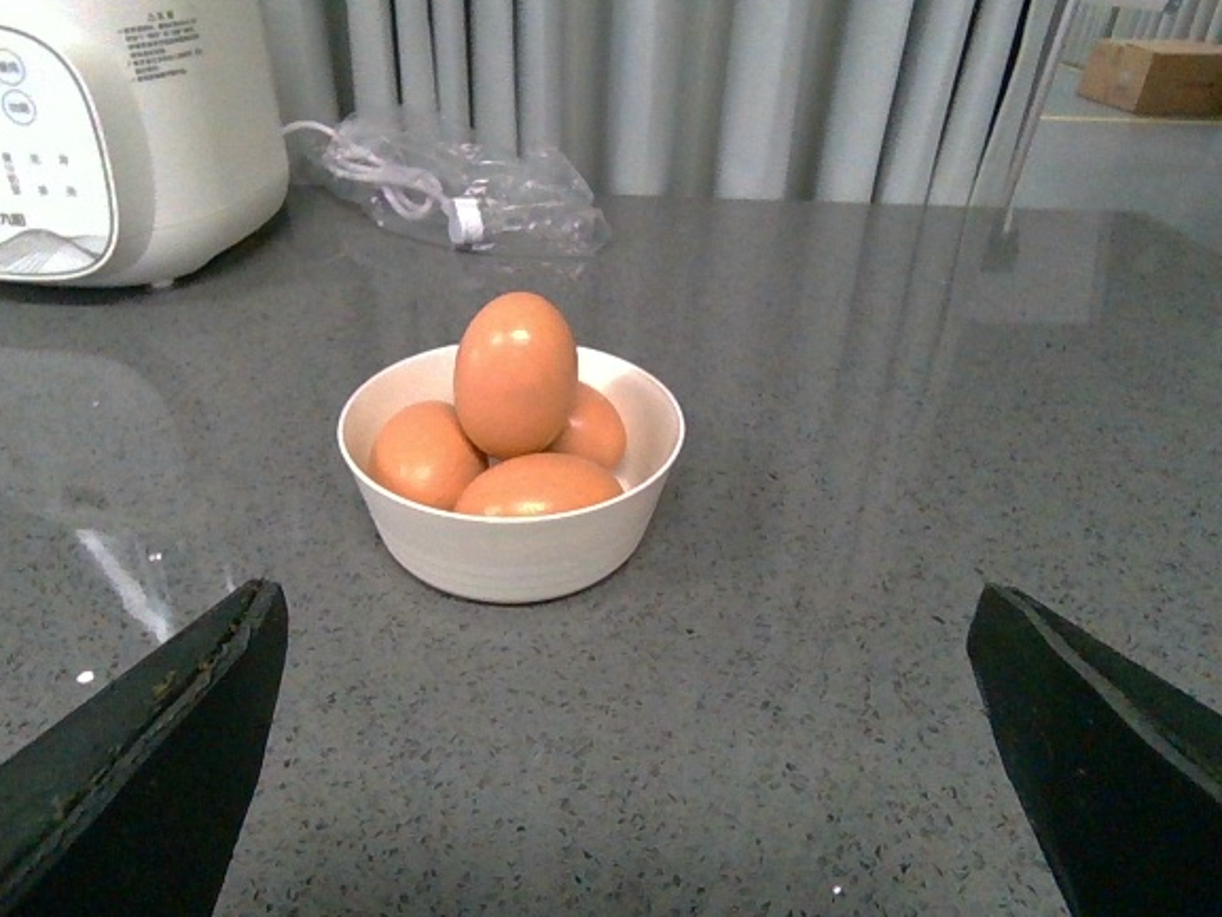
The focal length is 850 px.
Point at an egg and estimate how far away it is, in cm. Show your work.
Pixel: (517, 350)
Edges: (515, 293), (515, 454)
Size in the image = 454 - 293 = 161 px
Physical size ≈ 5.5 cm
Depth = focal length × physical size / size in the image = 850 × 5.5 / 161 = 29.0 cm
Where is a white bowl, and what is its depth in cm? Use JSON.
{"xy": [541, 558], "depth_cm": 25.8}
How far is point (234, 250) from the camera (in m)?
0.576
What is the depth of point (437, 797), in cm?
21.9
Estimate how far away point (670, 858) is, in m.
0.205
